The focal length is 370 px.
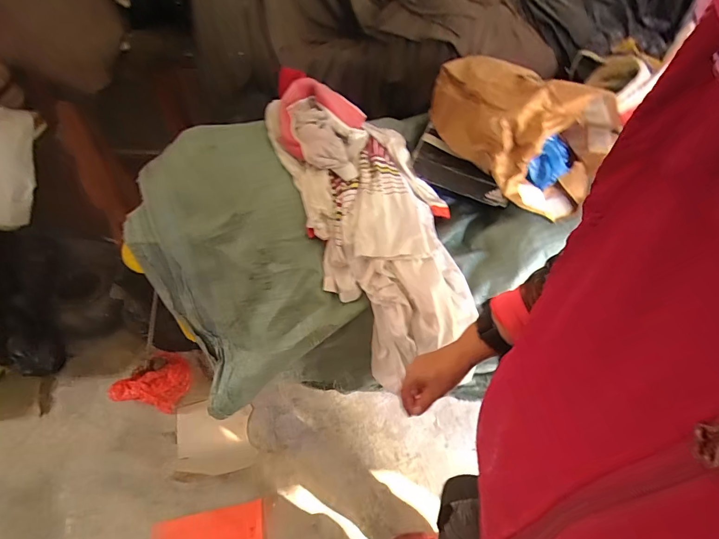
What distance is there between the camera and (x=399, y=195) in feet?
2.48

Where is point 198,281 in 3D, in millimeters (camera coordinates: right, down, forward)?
(-336, 25, 782)

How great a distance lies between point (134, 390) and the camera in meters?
1.22

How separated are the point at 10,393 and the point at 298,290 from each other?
1270 millimetres

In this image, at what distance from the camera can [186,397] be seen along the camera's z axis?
1276 mm

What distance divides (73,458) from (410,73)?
4.801ft

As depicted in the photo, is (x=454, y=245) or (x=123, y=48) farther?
(x=123, y=48)

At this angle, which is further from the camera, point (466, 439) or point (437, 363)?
point (466, 439)

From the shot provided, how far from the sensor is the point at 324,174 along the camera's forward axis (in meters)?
0.72

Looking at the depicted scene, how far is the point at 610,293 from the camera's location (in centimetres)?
20.5

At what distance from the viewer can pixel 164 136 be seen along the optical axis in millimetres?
1348

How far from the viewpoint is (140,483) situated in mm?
1117

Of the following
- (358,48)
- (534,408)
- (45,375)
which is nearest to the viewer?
(534,408)

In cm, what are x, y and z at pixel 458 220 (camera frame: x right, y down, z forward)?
(20.8, -10.4, 79.2)

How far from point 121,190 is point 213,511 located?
3.121 ft

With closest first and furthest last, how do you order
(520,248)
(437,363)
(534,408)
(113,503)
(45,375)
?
(534,408)
(437,363)
(520,248)
(113,503)
(45,375)

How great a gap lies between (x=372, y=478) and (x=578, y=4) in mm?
1454

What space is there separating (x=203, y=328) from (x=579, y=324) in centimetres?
79.5

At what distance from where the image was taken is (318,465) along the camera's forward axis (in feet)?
3.80

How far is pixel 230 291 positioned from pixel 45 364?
976 mm

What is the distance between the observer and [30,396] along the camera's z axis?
4.306 ft

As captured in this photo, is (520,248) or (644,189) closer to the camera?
(644,189)

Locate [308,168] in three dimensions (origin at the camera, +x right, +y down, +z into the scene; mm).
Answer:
(-99, -197, 733)
